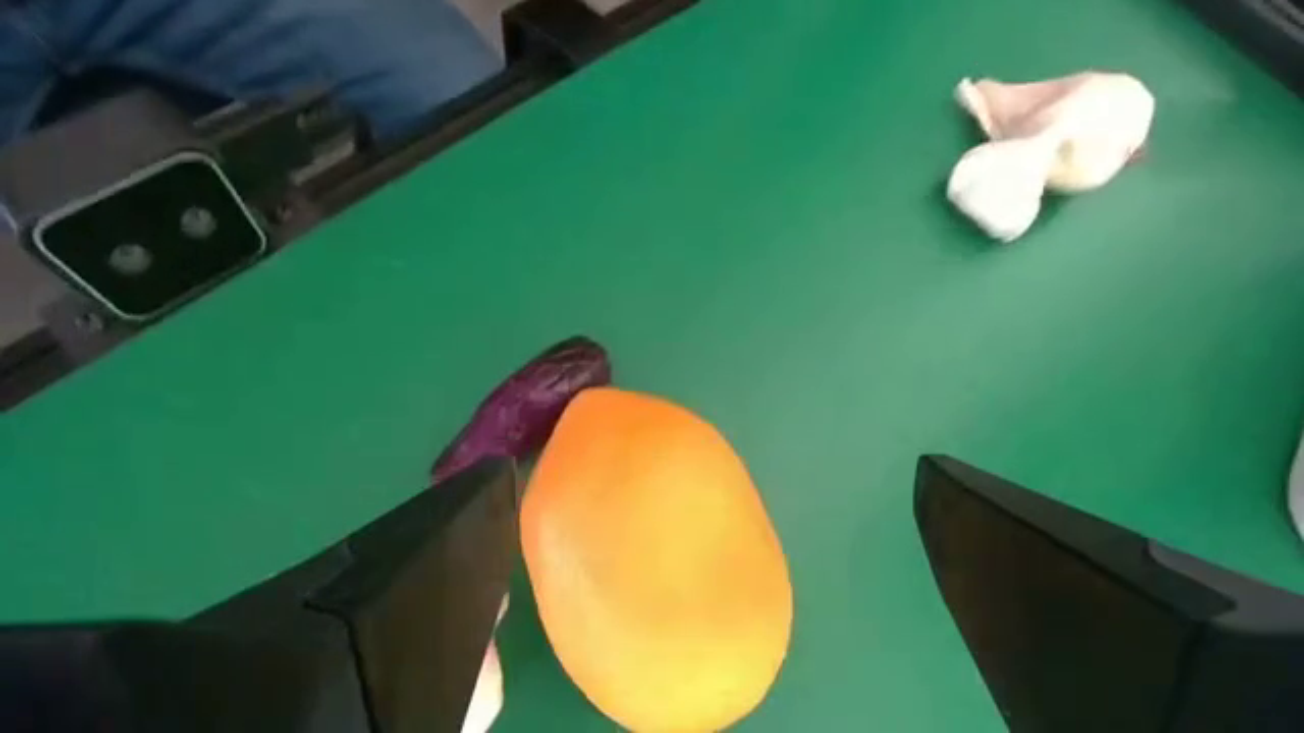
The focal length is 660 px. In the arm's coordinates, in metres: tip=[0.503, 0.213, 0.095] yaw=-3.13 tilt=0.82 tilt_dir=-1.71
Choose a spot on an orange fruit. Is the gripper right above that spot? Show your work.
Orange fruit: pixel (657, 558)
Where the gripper would land: (682, 517)
Offset right in the picture ~ -0.005 m
Offset up in the picture ~ -0.009 m
Picture right, in the arm's axes = (cos(yaw), sin(yaw)) = (cos(-3.13), sin(-3.13)) = (-1.000, -0.012)
Picture up, in the arm's axes = (-sin(yaw), cos(yaw)) = (0.012, -1.000)
Move = offset right * picture right + offset up * picture up = -0.005 * (-1.000, -0.012) + (-0.009) * (0.012, -1.000) = (0.005, 0.009) m
Target = tip + move = (0.503, 0.213) + (0.005, 0.009) = (0.508, 0.222) m
Distance to move = sqrt(0.005**2 + 0.009**2) = 0.010 m
Lined up (within 0.02 m)? 0.010 < 0.02, so yes
